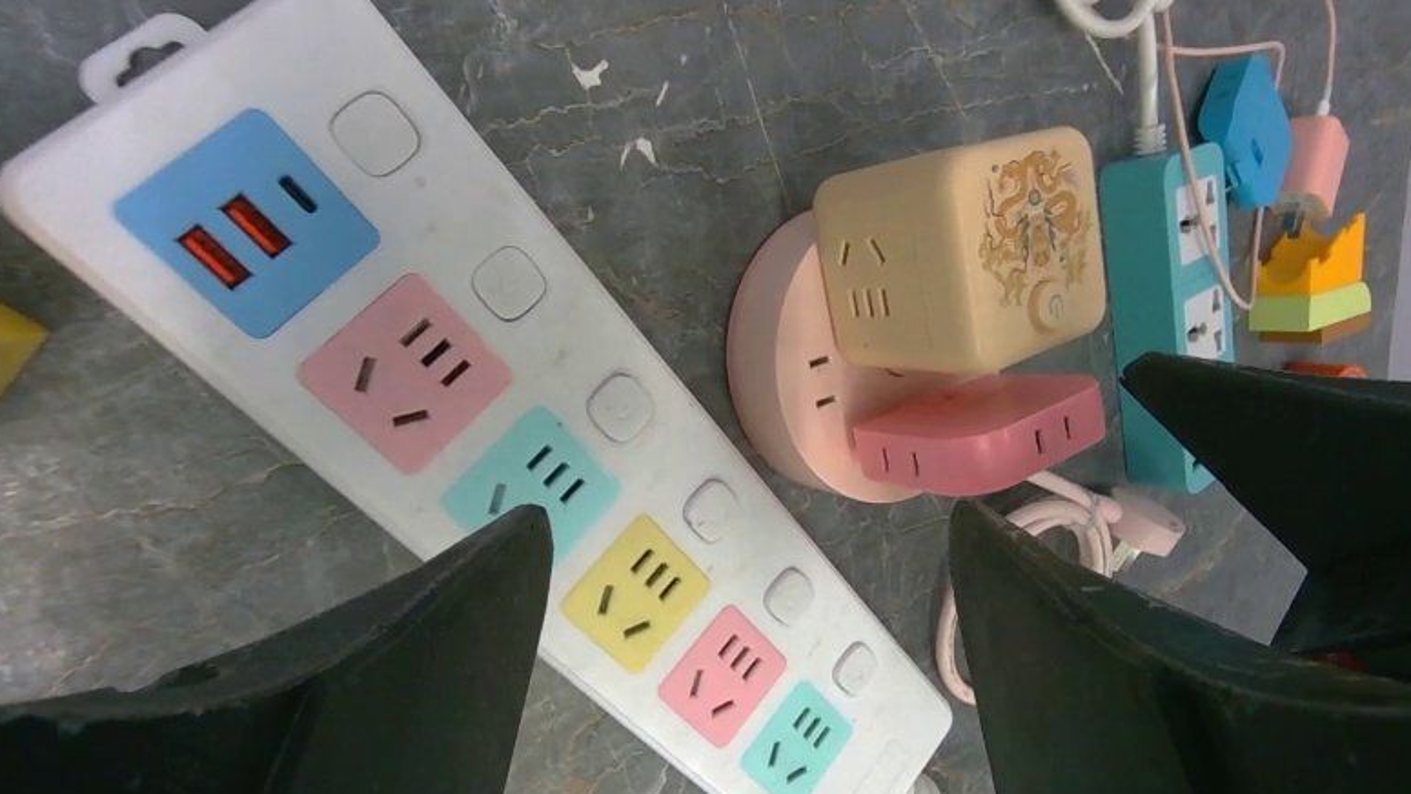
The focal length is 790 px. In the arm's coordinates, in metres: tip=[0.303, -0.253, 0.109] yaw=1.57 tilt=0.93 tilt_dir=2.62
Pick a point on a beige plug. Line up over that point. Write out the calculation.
Beige plug: at (962, 248)
Where the gripper would land: (605, 472)
Offset right in the picture ~ 0.068 m
Offset up in the picture ~ 0.056 m
Picture right, in the arm's axes = (cos(yaw), sin(yaw)) = (cos(1.57), sin(1.57)) = (0.001, 1.000)
Picture up, in the arm's axes = (-sin(yaw), cos(yaw)) = (-1.000, 0.001)
Move = offset right * picture right + offset up * picture up = 0.068 * (0.001, 1.000) + 0.056 * (-1.000, 0.001) = (-0.056, 0.068) m
Target = tip + move = (0.303, -0.253) + (-0.056, 0.068) = (0.247, -0.185) m
Distance to move = sqrt((-0.056)**2 + 0.068**2) = 0.088 m
Already lined up (within 0.02 m)? 0.088 >= 0.02, so no
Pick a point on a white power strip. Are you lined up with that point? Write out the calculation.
White power strip: at (275, 195)
Where the gripper would land: (605, 472)
Offset right in the picture ~ -0.070 m
Offset up in the picture ~ 0.065 m
Picture right, in the arm's axes = (cos(yaw), sin(yaw)) = (cos(1.57), sin(1.57)) = (0.001, 1.000)
Picture up, in the arm's axes = (-sin(yaw), cos(yaw)) = (-1.000, 0.001)
Move = offset right * picture right + offset up * picture up = -0.070 * (0.001, 1.000) + 0.065 * (-1.000, 0.001) = (-0.065, -0.070) m
Target = tip + move = (0.303, -0.253) + (-0.065, -0.070) = (0.238, -0.323) m
Distance to move = sqrt((-0.065)**2 + (-0.070)**2) = 0.096 m
Lined up (within 0.02 m)? 0.096 >= 0.02, so no
